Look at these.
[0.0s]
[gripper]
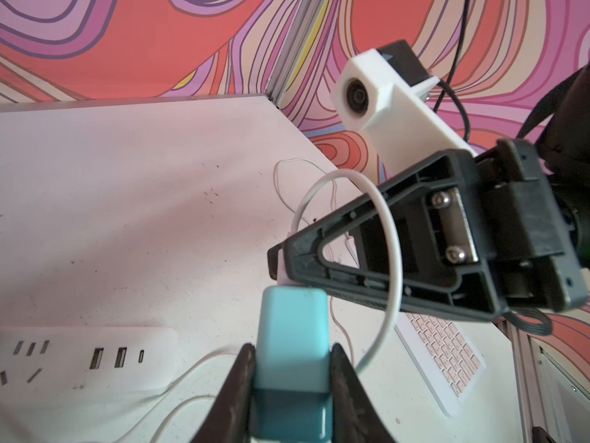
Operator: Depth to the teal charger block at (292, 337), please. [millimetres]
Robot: Somewhere near 89 millimetres.
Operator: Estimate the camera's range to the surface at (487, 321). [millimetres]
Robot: Depth: 104 millimetres.
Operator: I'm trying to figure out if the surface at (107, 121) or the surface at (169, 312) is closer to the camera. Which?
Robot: The surface at (169, 312).
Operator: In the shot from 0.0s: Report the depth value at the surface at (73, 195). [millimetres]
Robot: Its depth is about 241 millimetres.
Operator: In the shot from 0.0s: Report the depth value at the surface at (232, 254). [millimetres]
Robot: I'd estimate 293 millimetres.
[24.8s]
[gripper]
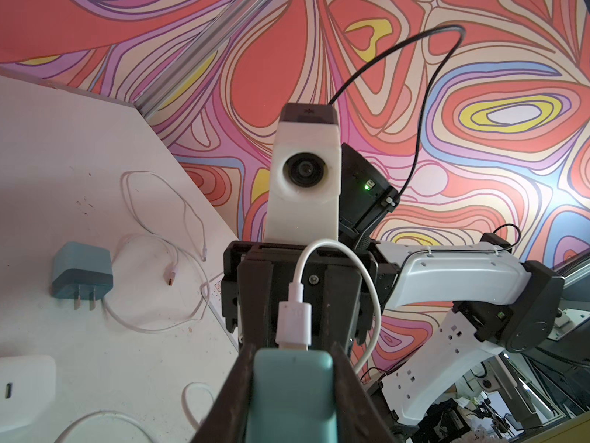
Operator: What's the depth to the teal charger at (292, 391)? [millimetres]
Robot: Its depth is about 73 millimetres.
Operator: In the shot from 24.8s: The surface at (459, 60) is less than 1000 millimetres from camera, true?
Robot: Yep
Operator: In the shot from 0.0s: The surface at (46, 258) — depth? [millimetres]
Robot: 201 millimetres from the camera.
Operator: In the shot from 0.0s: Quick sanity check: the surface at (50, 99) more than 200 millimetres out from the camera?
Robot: Yep
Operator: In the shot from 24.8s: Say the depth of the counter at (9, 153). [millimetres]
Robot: Close to 249 millimetres.
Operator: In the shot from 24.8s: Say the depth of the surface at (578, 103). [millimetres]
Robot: Depth: 597 millimetres.
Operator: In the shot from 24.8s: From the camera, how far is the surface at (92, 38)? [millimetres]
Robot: Estimated at 388 millimetres.
